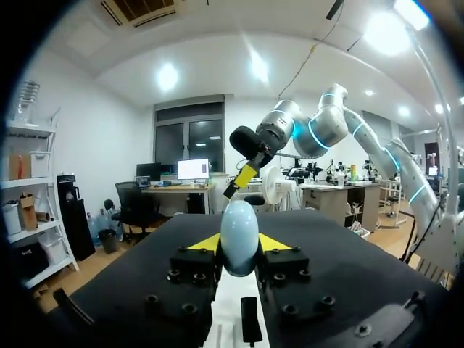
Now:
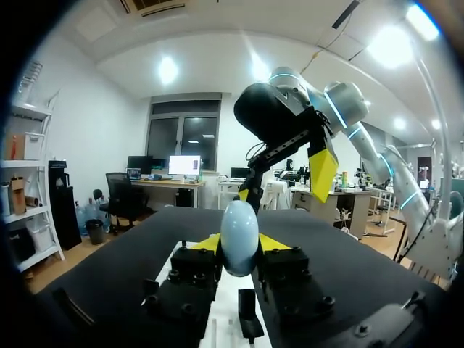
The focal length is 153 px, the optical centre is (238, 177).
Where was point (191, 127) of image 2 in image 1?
[197, 131]
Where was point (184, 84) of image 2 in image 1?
[186, 89]
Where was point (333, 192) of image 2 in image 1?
[342, 187]
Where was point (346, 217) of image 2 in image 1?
[357, 211]
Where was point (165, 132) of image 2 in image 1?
[171, 137]
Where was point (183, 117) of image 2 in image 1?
[188, 122]
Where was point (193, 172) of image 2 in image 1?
[202, 175]
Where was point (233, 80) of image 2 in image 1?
[234, 80]
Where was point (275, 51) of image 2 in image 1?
[272, 49]
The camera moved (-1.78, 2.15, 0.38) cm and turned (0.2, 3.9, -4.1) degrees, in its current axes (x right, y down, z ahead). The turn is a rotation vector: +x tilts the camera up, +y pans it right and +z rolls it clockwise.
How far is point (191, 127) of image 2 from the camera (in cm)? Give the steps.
Match in image 1: (197, 131)
Lens distortion: small
Without the rotation = (197, 131) rotated by (-0.2, -3.9, 4.1) degrees = (189, 127)
Disparity in x = 189 - 191 = -2 px, too small to triangulate
Depth by eye ~ 283.2 cm
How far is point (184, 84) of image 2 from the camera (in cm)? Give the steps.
Match in image 1: (186, 89)
Lens distortion: too large to triangulate
Depth by eye ~ 233.3 cm
